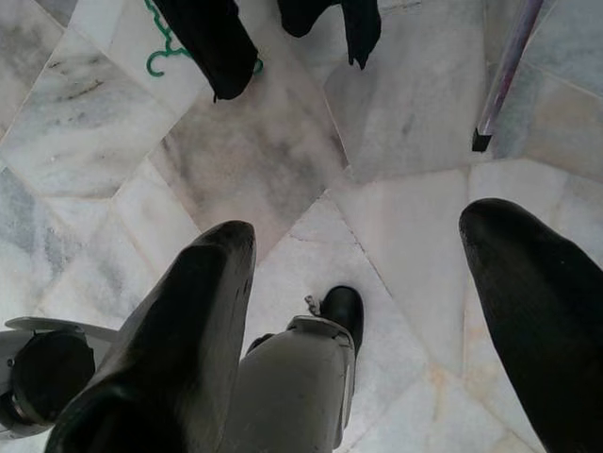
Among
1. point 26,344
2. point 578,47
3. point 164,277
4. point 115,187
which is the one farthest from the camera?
point 115,187

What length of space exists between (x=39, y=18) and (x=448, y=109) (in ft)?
2.924

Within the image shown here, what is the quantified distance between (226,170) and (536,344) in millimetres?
681

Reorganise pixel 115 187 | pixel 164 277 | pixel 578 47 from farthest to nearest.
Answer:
pixel 115 187 > pixel 578 47 > pixel 164 277

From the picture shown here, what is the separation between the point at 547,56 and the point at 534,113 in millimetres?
102

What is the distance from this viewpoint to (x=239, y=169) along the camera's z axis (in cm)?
70.9

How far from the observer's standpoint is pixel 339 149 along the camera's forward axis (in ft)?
2.225

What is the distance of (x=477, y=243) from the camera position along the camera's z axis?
91mm

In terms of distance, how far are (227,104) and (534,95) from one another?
1.772 feet

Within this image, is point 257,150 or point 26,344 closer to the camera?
point 26,344

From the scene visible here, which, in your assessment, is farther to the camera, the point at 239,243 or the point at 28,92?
the point at 28,92

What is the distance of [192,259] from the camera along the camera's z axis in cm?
7.1

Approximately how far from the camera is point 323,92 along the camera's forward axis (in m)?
0.694

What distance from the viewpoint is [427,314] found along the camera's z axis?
62.4 centimetres

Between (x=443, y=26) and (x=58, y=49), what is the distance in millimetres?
791

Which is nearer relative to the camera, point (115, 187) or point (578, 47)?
point (578, 47)

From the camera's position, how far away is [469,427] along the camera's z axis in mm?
599

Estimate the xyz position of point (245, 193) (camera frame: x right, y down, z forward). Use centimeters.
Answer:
(-10.3, -4.9, 70.2)

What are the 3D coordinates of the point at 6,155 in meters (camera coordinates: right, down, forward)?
(-0.635, -0.140, 0.812)

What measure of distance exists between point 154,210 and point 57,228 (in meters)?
0.219

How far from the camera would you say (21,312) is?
76.3 cm

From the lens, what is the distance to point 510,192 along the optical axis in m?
0.622

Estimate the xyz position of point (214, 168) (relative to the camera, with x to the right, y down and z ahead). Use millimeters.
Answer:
(-165, -98, 718)
